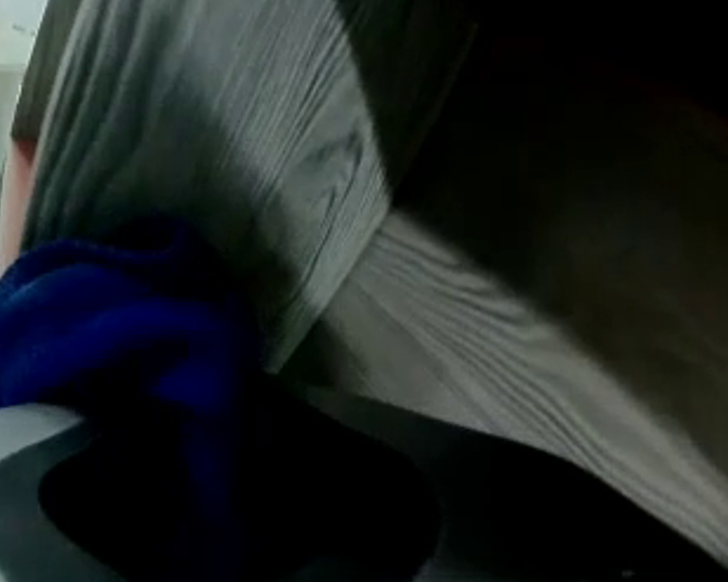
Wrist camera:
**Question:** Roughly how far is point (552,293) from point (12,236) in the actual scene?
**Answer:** Looks like 0.254 m.

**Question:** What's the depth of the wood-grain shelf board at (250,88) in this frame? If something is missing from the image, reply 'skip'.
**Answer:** Around 0.073 m.

